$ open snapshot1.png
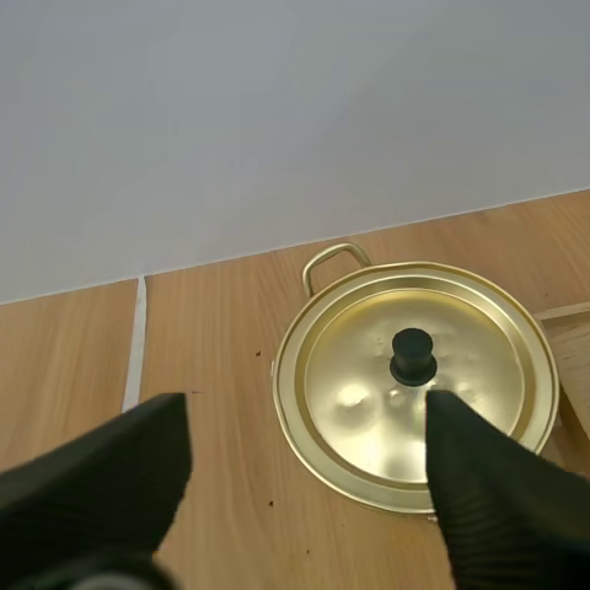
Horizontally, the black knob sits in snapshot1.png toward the right.
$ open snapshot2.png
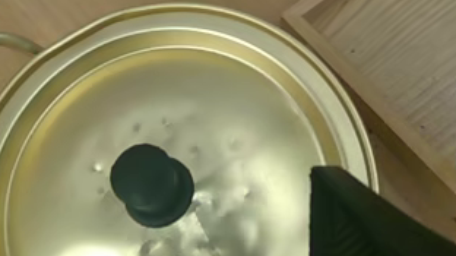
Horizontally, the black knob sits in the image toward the left.
